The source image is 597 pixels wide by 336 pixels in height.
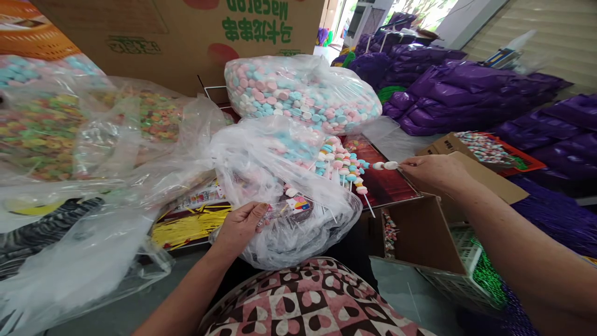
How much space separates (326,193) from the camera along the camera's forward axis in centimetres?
35.6

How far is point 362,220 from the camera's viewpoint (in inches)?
27.59

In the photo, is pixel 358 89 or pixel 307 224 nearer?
pixel 307 224

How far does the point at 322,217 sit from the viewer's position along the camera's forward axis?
0.327 m

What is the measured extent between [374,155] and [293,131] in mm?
350

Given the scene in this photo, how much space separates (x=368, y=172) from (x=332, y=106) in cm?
27.4

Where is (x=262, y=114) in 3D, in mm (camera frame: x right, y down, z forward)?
(-97, -200, 412)

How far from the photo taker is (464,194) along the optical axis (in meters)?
0.231

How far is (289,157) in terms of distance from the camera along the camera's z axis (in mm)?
367

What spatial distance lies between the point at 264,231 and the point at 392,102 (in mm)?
2212

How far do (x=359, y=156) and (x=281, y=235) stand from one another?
0.393m

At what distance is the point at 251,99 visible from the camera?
398 millimetres

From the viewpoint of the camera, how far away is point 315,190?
1.177 feet

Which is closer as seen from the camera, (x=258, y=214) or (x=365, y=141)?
(x=258, y=214)

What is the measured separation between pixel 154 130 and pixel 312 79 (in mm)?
497

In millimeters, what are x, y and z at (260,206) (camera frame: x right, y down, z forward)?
(-63, 88, 252)

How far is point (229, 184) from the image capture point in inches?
12.74

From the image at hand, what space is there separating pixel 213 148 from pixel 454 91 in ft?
6.443

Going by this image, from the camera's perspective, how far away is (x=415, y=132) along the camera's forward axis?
1601 millimetres

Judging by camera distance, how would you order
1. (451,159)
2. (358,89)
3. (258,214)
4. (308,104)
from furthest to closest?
1. (358,89)
2. (308,104)
3. (451,159)
4. (258,214)

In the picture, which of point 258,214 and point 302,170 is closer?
point 258,214

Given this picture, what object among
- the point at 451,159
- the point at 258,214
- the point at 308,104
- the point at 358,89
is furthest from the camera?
the point at 358,89

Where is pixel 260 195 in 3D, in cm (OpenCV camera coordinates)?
(-7.5, 7.5, 29.9)
